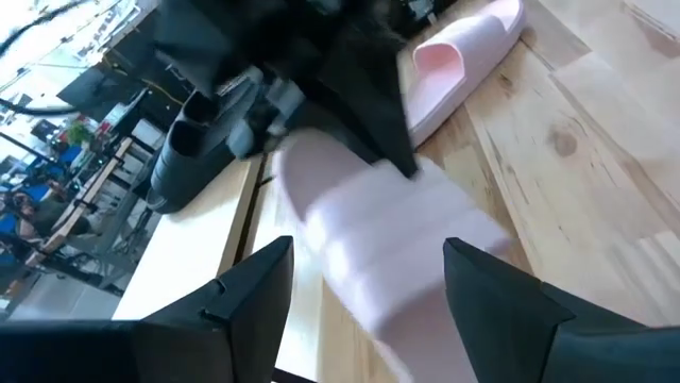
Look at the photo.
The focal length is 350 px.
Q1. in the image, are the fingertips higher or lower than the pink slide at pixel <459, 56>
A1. In the image, the fingertips appear lower than the pink slide at pixel <459, 56>.

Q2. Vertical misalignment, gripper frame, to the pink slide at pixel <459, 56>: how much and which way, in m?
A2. Shift 0.071 meters up to line up.

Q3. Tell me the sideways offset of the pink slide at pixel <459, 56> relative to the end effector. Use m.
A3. Probably 0.133 meters to the right.

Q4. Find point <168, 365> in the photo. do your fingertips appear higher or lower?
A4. In the photo, the fingertips appear higher than point <168, 365>.

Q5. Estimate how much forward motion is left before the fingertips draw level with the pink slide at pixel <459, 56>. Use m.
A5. The pink slide at pixel <459, 56>: 0.361 meters.

